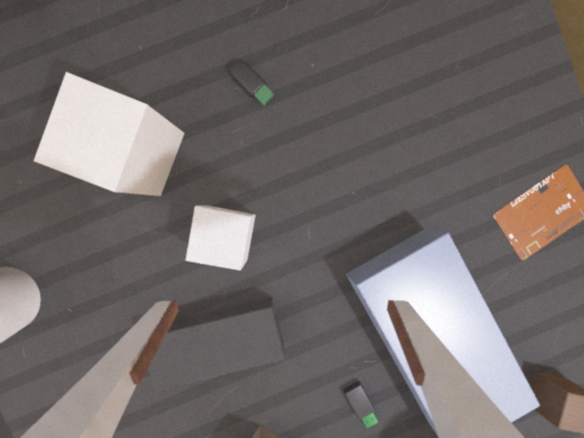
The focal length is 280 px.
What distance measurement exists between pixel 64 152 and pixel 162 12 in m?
0.16

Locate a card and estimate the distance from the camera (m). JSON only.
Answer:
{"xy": [542, 213], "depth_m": 0.269}

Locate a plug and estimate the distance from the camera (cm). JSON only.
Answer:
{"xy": [360, 403], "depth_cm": 26.3}

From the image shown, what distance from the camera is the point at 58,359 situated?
0.846ft

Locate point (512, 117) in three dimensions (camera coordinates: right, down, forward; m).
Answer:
(0.207, -0.096, 0.265)

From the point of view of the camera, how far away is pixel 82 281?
0.840ft

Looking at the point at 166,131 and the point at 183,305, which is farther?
the point at 183,305

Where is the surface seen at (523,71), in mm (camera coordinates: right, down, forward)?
(216, -138, 264)

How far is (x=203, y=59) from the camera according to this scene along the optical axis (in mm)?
252

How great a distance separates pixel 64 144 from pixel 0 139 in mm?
129

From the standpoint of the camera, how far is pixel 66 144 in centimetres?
18.2

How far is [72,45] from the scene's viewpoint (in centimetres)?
24.7

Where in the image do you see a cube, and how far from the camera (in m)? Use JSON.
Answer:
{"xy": [559, 401], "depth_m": 0.249}

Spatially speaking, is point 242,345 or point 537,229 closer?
point 242,345

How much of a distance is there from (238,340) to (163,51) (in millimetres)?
260

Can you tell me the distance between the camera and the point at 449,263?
0.23 metres

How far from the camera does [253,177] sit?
0.847 ft

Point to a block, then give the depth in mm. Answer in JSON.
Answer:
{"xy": [220, 237], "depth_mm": 217}

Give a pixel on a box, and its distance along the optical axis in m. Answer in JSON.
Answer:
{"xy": [447, 311], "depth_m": 0.231}

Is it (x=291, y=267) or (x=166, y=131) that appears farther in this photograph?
(x=291, y=267)

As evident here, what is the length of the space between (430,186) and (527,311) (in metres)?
0.16

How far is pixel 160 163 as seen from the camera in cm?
23.1
